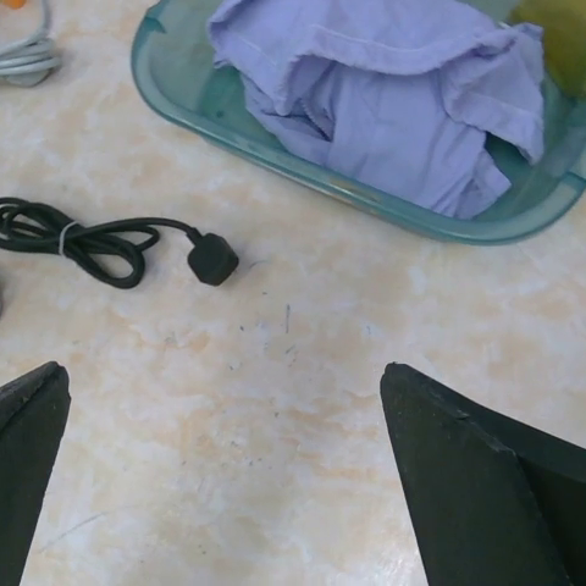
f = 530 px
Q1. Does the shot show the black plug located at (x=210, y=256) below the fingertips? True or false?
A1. False

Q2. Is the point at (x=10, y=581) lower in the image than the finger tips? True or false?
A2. True

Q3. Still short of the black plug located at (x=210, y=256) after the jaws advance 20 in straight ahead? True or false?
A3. False

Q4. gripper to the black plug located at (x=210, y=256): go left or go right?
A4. Left

